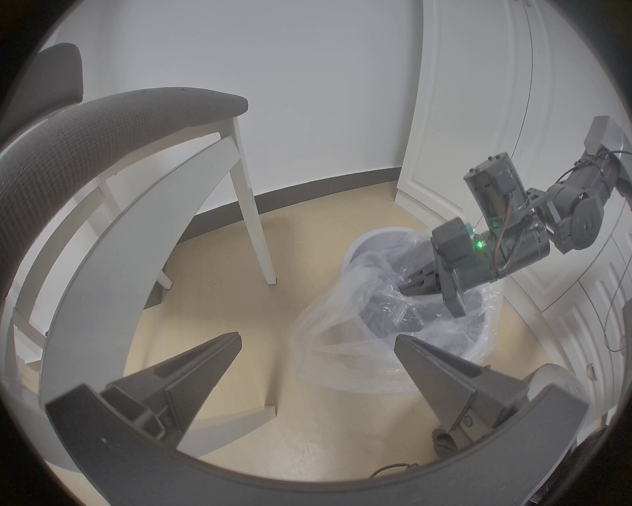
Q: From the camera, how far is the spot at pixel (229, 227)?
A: 66.6cm
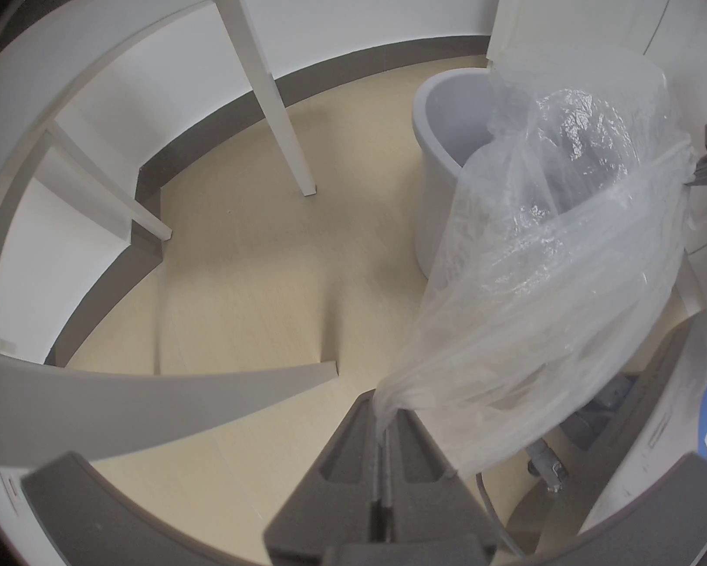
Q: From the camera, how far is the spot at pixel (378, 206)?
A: 39.9cm
